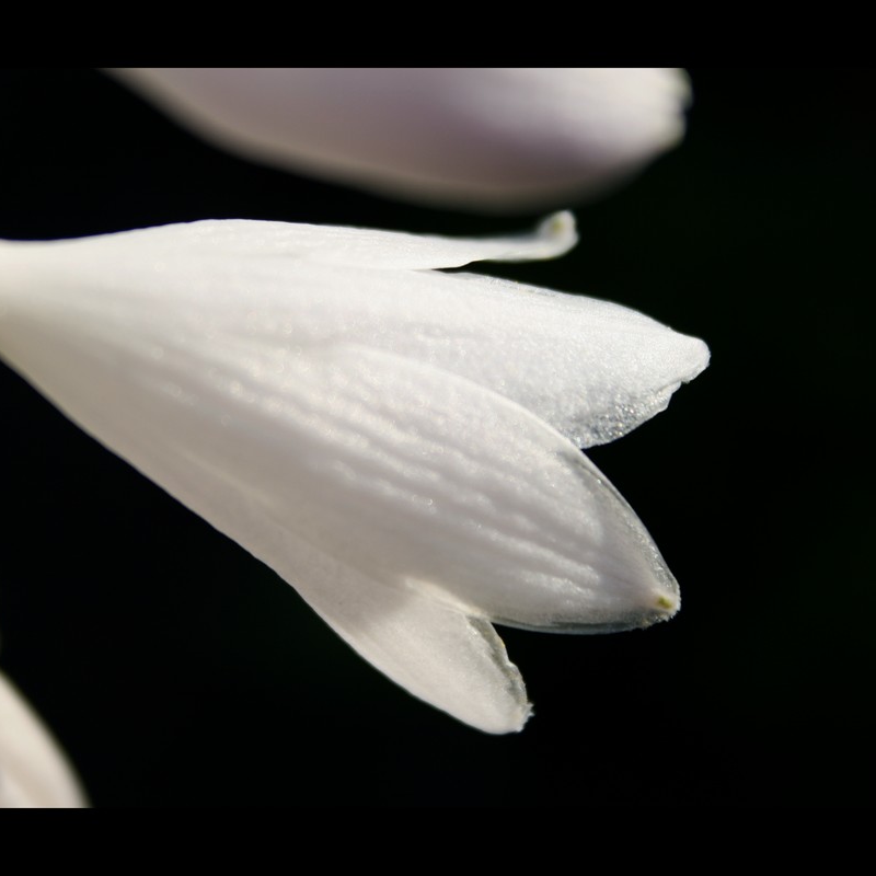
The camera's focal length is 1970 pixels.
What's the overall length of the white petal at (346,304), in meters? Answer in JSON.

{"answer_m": 0.031}

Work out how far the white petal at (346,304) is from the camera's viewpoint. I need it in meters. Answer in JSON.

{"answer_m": 0.085}

